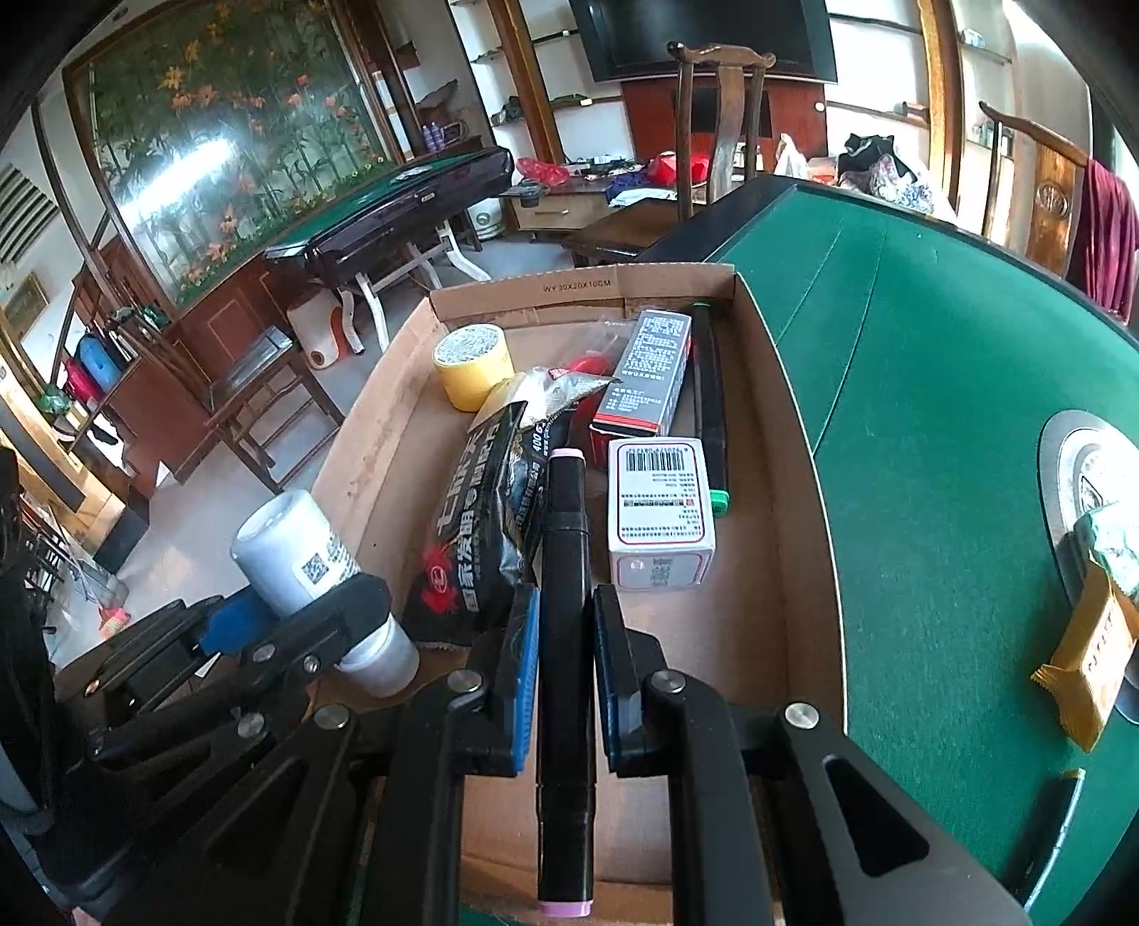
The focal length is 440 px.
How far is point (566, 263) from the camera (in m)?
2.084
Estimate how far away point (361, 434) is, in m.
0.219
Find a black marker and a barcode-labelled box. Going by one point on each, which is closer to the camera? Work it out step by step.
Black marker: pixel (567, 770), depth: about 9.4 cm
Barcode-labelled box: pixel (662, 532), depth: about 13.9 cm
Comparison: 9.4 < 13.9
Answer: black marker
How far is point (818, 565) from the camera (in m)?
0.128
